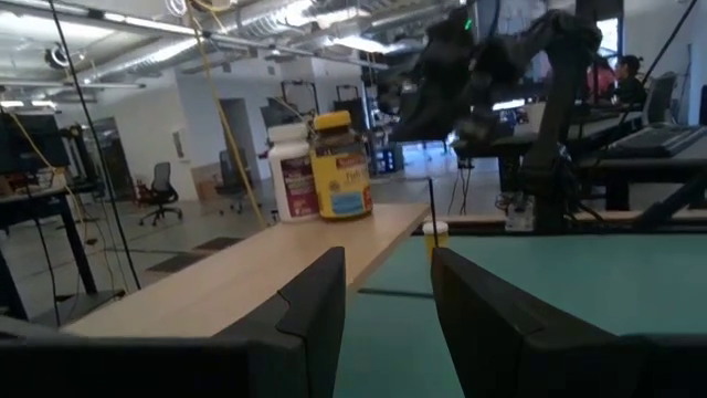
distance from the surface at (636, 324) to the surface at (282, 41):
17.4 feet
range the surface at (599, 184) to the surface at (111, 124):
19.0 feet
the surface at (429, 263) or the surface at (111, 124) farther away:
the surface at (111, 124)
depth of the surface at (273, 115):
16.6 feet
